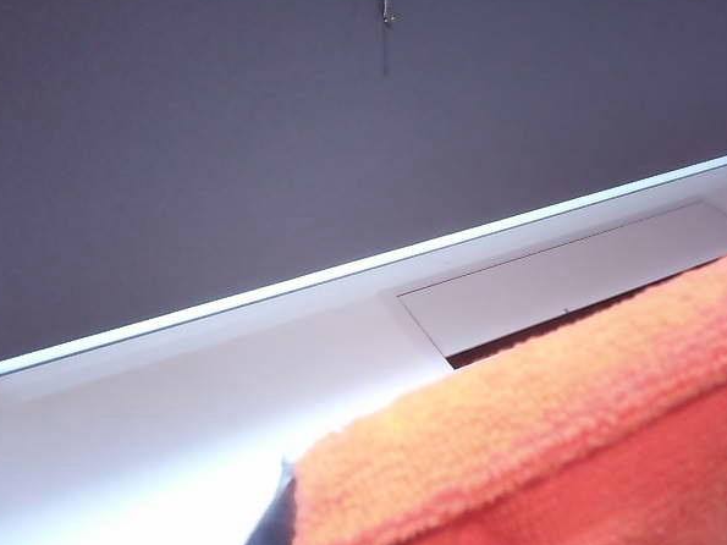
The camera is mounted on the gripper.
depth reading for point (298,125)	38.2 centimeters
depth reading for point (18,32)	28.7 centimeters
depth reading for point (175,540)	31.7 centimeters
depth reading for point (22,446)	36.6 centimeters
